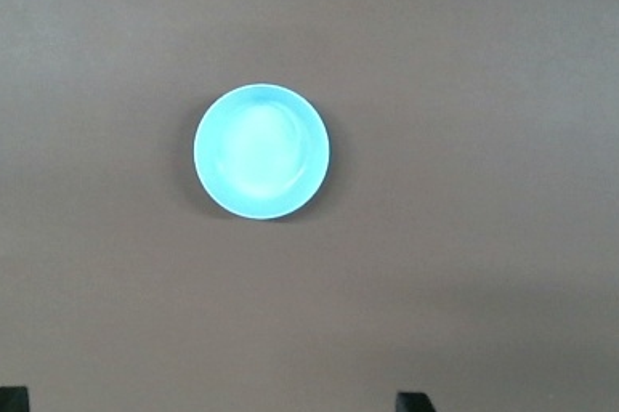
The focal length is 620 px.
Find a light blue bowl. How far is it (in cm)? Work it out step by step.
Position in the image: (260, 138)
Endpoints: (262, 84), (262, 218)
Apparent size = 218 - 84 = 134 px
Physical size: about 12.3 cm
Distance from the camera = focal length * physical size / apparent size = 620 * 12.3 / 134 = 56.9 cm
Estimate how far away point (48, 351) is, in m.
0.614
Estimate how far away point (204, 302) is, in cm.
60.7
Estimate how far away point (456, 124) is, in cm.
58.8
